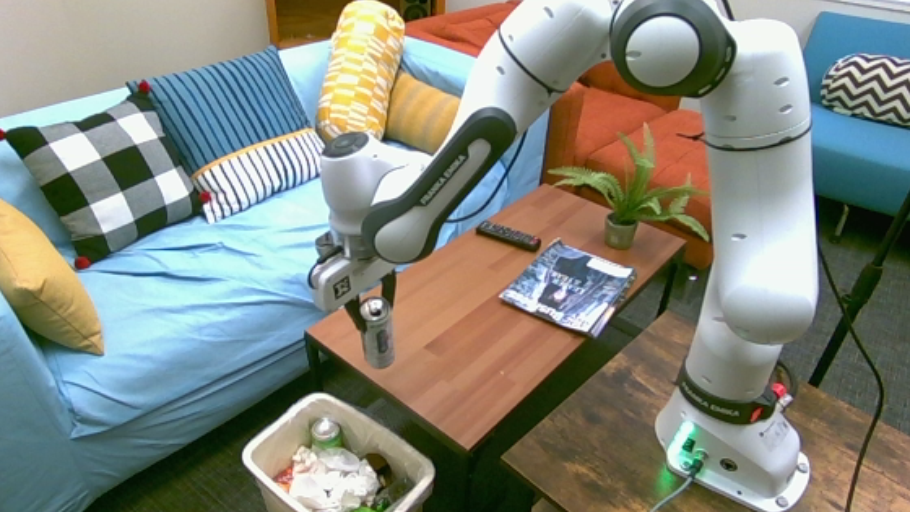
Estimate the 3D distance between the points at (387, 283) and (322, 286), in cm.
15.0
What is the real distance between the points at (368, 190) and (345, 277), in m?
0.15
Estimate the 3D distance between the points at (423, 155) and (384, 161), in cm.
6.2
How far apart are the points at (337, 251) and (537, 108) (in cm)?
36.9
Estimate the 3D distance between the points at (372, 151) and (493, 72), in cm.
20.9
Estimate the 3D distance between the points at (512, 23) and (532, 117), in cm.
11.0
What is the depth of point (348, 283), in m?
0.99
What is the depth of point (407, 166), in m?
0.89
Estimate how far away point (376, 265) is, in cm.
102.2
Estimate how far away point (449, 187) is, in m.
0.79
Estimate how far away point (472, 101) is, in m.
0.76
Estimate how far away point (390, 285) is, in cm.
108.4
